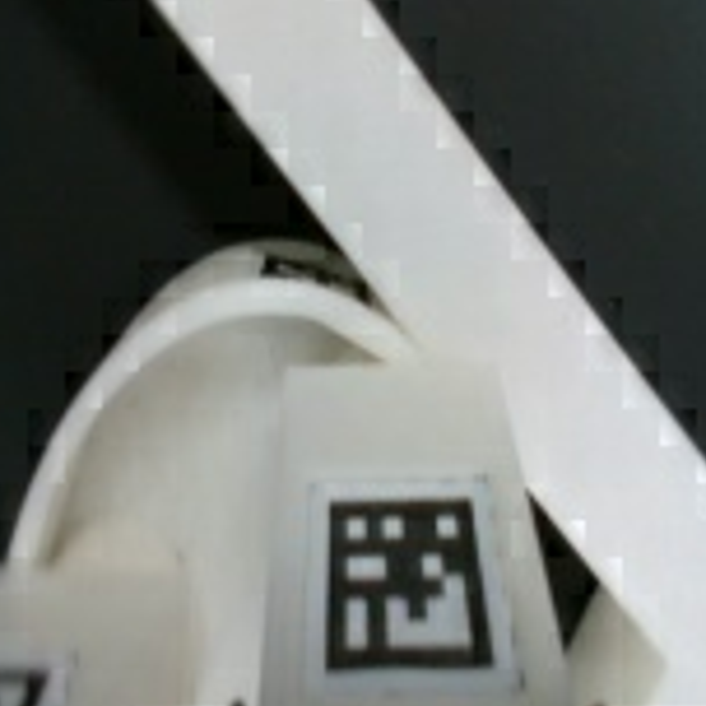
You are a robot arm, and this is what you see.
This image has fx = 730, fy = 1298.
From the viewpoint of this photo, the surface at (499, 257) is 12.2 centimetres away.
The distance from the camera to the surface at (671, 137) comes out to 15.2 centimetres.
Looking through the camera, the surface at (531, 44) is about 14.9 centimetres away.
